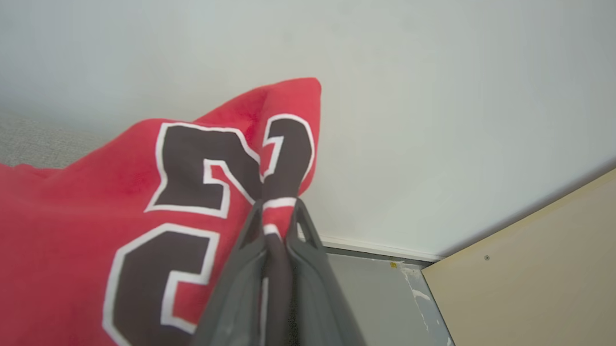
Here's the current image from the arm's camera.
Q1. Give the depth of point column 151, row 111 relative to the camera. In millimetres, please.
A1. 336

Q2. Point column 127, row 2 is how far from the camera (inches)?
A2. 10

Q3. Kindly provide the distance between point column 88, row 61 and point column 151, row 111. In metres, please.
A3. 0.08

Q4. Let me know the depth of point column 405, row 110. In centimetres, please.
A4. 40

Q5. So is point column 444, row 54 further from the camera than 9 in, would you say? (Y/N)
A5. Y.

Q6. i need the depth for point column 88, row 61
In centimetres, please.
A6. 28

